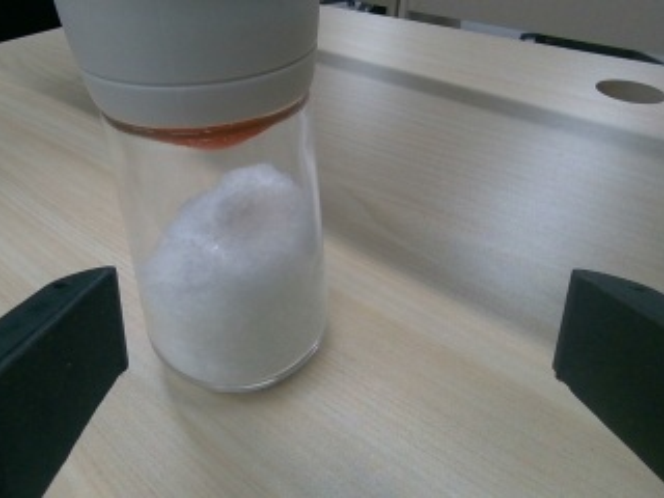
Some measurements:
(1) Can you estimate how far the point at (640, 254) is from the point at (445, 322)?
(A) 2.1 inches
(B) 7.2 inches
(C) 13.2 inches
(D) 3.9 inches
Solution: (D)
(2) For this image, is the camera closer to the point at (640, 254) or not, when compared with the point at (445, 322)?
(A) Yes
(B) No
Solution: (B)
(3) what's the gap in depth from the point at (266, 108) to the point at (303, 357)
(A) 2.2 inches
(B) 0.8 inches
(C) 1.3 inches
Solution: (A)
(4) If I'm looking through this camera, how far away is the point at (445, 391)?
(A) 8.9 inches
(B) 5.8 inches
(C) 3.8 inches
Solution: (B)
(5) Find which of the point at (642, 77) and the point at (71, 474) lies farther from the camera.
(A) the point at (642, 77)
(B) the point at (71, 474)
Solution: (A)
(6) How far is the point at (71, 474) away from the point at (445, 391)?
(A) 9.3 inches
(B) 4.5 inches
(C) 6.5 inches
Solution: (B)
